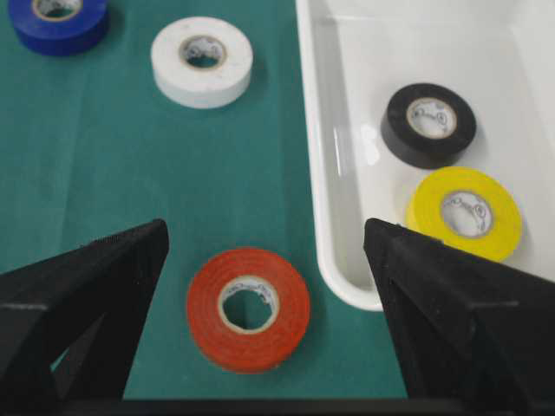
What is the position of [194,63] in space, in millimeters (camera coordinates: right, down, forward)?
(-62, -119, 439)

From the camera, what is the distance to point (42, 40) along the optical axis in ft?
1.360

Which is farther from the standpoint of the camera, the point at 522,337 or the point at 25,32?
the point at 25,32

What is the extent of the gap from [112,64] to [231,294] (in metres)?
0.208

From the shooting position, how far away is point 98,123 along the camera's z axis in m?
0.403

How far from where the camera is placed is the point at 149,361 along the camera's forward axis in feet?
1.076

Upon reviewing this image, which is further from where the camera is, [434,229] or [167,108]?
[167,108]

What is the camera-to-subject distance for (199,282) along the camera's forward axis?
0.336 metres

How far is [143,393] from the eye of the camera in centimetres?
31.9

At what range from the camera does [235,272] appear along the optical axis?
34.2 centimetres

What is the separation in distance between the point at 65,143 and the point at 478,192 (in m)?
0.287

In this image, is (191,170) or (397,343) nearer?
(397,343)

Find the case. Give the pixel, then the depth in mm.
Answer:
(334, 261), 328 mm

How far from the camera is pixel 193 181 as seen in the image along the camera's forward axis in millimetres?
388

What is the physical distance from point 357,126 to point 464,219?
104mm

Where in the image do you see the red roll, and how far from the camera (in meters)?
(249,308), 0.346 meters

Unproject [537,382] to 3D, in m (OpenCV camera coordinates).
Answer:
(0.037, 0.023, 0.078)

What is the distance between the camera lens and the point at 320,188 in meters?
0.346

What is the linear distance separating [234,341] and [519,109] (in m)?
0.299
